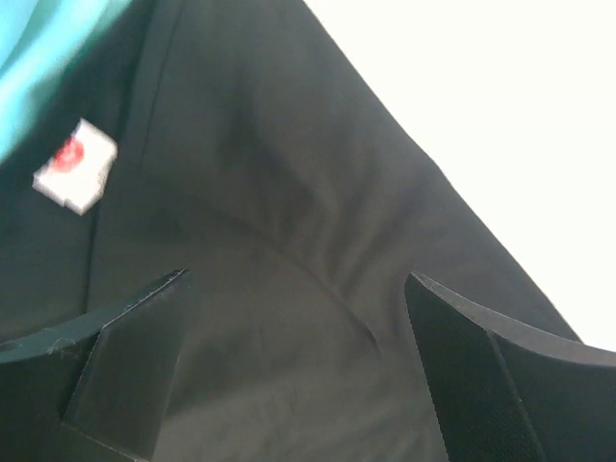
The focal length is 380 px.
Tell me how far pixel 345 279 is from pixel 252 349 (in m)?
0.068

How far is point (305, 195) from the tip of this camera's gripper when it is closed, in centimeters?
5.8

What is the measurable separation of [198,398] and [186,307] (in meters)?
0.106

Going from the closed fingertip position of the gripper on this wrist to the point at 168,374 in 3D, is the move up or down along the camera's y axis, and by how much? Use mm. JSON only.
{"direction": "down", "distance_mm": 29}

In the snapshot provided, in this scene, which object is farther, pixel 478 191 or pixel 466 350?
pixel 478 191

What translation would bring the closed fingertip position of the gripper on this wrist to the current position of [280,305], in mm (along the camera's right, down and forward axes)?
(-10, 22, 66)

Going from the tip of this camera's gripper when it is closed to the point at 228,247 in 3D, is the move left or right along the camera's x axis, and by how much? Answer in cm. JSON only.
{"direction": "left", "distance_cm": 3.5}

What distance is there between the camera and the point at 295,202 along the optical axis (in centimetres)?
19.3

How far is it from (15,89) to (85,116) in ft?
0.081

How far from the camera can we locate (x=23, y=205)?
14.9cm

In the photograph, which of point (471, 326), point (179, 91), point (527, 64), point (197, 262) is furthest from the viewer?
point (527, 64)

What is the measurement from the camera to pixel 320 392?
0.257 metres

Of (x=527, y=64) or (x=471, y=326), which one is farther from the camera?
(x=527, y=64)

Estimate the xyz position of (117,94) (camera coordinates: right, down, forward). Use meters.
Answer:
(-0.071, -0.054, 0.145)

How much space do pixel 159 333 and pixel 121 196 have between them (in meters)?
0.073

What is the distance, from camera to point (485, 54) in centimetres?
19.7

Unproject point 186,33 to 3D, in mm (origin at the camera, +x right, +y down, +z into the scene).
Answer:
(-45, -78, 146)

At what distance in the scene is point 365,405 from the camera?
28.0cm

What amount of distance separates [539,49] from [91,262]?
25.8 centimetres

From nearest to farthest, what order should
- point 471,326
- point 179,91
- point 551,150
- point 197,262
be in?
point 471,326 → point 179,91 → point 197,262 → point 551,150

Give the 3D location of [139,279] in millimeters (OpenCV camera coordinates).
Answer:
(-77, 21, 179)

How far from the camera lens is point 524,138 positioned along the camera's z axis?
23.0cm

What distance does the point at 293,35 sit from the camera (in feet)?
0.525

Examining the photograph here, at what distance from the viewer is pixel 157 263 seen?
17.9 cm

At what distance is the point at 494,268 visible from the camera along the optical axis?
270 mm

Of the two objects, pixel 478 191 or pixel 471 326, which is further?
pixel 478 191

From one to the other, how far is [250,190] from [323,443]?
0.682 ft
